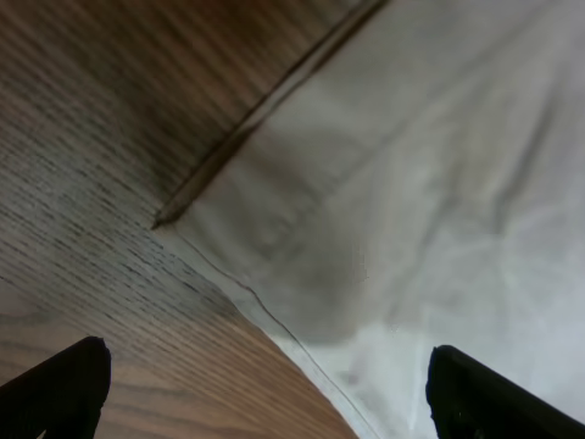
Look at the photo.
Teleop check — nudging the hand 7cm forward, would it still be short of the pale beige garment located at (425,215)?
No.

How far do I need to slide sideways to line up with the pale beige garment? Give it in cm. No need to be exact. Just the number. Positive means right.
+5

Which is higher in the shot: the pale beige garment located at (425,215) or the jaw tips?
The pale beige garment located at (425,215).

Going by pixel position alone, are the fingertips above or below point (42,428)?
Above.

